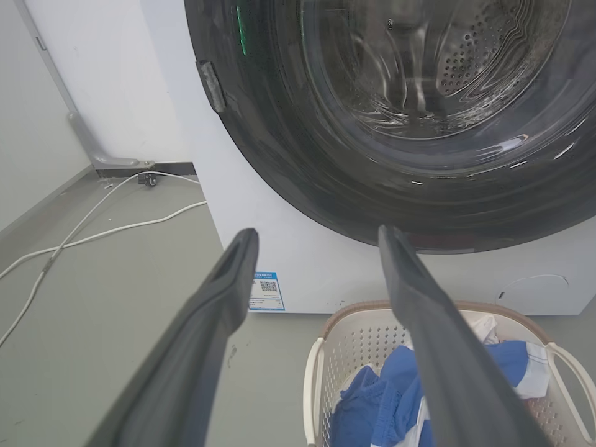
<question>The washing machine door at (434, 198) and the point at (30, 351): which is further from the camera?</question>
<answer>The point at (30, 351).</answer>
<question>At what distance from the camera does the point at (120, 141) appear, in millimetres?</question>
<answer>1085 millimeters.</answer>
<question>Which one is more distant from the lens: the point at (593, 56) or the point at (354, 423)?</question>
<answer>The point at (354, 423).</answer>
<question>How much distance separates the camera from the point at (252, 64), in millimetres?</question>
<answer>288 millimeters.</answer>
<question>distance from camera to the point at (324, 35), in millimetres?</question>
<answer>303 millimeters.</answer>
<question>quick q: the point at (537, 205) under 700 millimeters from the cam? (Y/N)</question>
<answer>Y.</answer>
